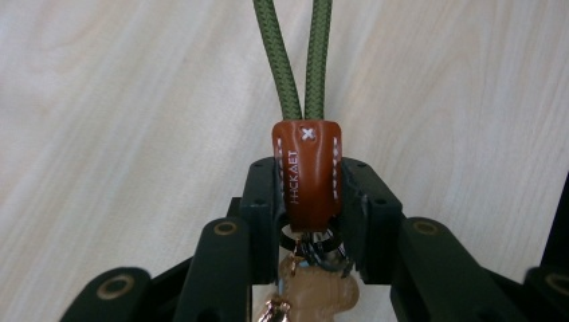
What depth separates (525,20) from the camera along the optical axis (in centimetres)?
14.2

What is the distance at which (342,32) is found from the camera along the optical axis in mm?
143

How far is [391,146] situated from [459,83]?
46mm

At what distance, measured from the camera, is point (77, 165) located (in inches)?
5.37

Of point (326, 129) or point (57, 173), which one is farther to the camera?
point (57, 173)

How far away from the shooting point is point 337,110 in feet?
0.452

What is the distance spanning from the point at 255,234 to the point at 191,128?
8.0 cm

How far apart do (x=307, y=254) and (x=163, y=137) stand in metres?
0.089

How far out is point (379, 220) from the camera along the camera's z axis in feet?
0.240

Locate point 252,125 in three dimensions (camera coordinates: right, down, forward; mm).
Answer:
(-14, -16, 137)

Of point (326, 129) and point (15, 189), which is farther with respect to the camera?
point (15, 189)

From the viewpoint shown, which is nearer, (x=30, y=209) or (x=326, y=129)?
(x=326, y=129)

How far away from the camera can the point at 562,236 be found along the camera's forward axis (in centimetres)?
12.7

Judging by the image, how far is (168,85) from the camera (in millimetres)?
141

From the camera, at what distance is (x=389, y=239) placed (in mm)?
74

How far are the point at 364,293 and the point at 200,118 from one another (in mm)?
105

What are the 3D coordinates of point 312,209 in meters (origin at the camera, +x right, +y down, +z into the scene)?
(0.009, 0.016, 0.091)
